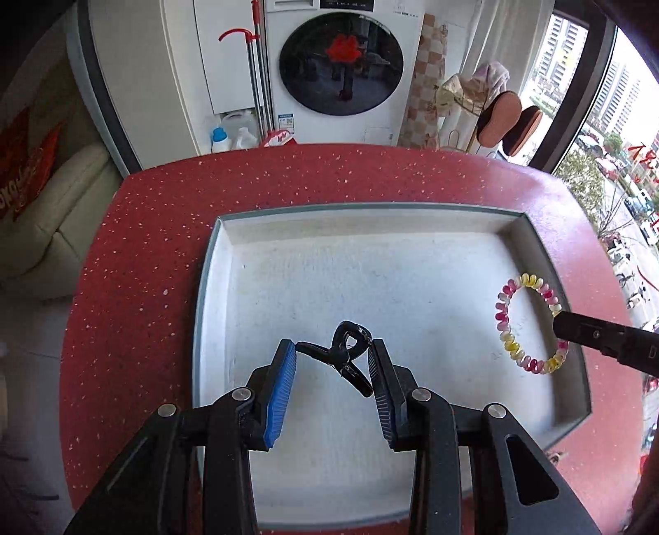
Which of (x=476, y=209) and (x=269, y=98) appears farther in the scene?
(x=269, y=98)

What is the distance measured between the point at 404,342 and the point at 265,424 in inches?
4.85

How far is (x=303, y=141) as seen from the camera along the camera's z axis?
1038 millimetres

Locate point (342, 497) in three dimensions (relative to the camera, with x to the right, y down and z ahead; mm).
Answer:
(7, 137, 117)

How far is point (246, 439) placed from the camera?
0.060 meters

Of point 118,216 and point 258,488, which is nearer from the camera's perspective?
point 258,488

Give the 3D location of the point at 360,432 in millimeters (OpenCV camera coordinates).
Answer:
(17, 94, 138)

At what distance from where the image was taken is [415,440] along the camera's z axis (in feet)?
0.201

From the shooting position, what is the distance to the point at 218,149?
84.7 cm

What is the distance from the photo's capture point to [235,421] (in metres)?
0.062

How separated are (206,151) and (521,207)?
101.0 cm

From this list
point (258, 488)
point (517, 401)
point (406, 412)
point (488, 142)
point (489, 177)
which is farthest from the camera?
point (488, 142)

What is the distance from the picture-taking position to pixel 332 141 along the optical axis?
1.056m

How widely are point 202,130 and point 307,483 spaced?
104.9cm

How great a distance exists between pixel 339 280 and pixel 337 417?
0.319 ft

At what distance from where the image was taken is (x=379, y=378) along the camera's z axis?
87mm

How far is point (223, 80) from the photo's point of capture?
71.5 cm

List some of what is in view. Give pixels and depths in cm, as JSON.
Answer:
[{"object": "grey tray", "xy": [362, 218], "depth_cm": 19.5}]
